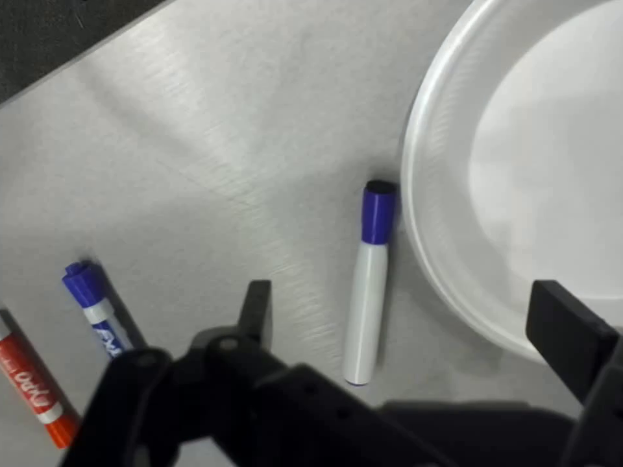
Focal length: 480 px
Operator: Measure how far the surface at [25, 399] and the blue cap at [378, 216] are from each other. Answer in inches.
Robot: That's roughly 11.7 inches.
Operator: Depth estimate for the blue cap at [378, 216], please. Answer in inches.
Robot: It's about 10.0 inches away.
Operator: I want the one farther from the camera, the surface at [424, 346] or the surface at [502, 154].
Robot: The surface at [424, 346] is farther.
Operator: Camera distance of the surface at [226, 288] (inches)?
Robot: The camera is 12.0 inches from the surface at [226, 288].
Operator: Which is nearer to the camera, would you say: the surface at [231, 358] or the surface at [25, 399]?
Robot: The surface at [231, 358] is the nearer one.
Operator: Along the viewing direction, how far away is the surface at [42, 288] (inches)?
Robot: It's roughly 12.8 inches from the lens.
